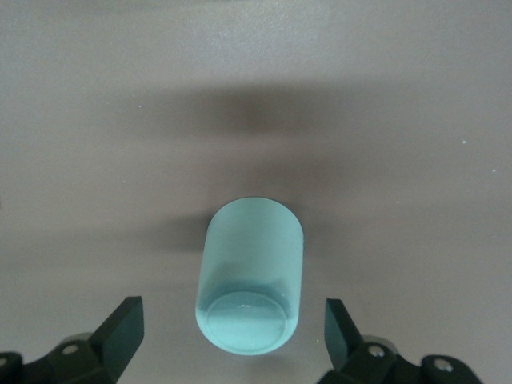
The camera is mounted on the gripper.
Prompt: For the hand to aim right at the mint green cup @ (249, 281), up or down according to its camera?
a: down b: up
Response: b

